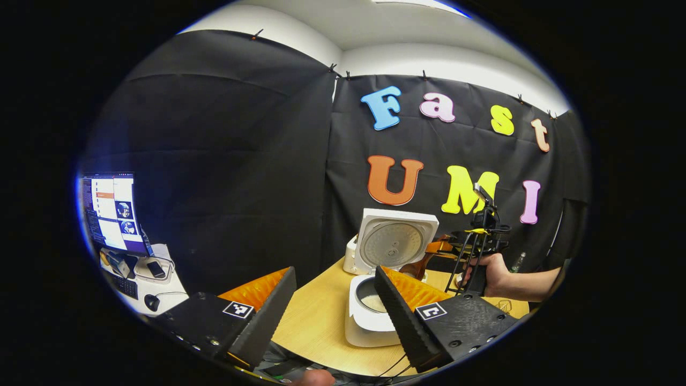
- From where this photo was taken, how far away is the spot at pixel <300, 259>?
- ~953 millimeters.
- Depth of the spot at pixel <362, 77> from the viewer?
- ~934 millimeters.
- How far into the scene is the rice cooker seen at <372, 321>, counting from the camera?
- ~273 millimeters.
- closer to camera: the spot at pixel <207, 134> or the spot at pixel <414, 121>?
- The spot at pixel <207, 134>.
- Compared with the spot at pixel <328, 100>, is the spot at pixel <229, 147> closer to the camera?
- Yes.
- Report the point-to-point distance between the spot at pixel <362, 77> and the rice cooker seen at <372, 321>.
- ~1435 millimeters.
